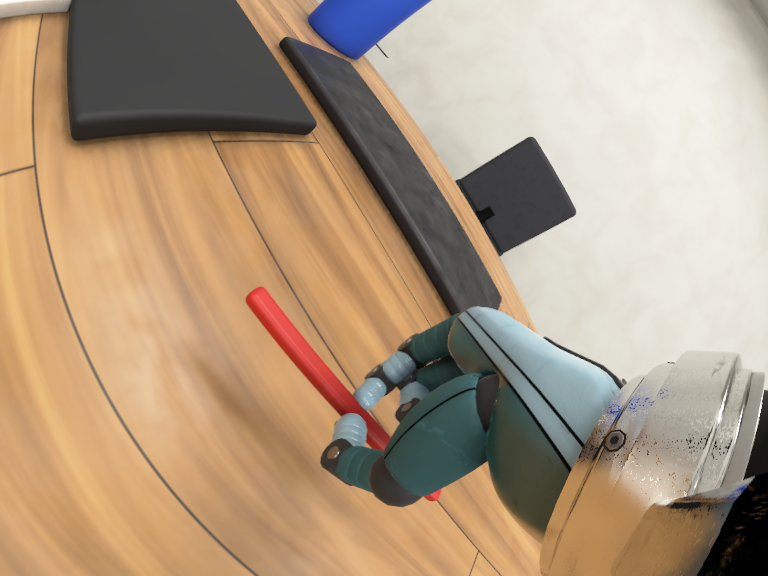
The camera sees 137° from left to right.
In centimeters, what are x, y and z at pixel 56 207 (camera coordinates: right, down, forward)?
(-17.5, -4.3, 10.2)

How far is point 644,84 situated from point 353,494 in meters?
2.943

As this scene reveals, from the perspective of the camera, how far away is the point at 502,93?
208.1cm

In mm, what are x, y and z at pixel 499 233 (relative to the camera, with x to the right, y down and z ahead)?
(629, -297, 1650)

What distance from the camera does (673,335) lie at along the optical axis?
6.517 ft

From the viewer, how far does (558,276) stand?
2376mm

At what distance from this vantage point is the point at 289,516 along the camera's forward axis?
0.461ft

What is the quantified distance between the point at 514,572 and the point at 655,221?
267.3 cm

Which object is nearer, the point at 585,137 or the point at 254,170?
the point at 254,170

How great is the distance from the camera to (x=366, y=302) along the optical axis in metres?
0.274

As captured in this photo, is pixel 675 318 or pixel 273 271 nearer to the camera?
pixel 273 271

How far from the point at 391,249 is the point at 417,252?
4.2cm

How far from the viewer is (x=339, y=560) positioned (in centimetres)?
14.4

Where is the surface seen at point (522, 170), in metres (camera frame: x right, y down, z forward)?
(0.718, -0.609, 1.479)

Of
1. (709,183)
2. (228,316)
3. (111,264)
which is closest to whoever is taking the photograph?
(111,264)

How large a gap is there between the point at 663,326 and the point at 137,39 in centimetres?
327.0

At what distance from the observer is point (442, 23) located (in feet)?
6.671

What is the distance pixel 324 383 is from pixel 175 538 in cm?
10.9

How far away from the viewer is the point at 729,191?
139.5 centimetres

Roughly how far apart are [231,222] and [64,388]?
148mm

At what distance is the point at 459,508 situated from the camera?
0.245m

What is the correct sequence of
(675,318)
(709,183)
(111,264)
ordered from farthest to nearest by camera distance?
(675,318) > (709,183) > (111,264)

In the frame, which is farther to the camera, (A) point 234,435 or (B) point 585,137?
(B) point 585,137
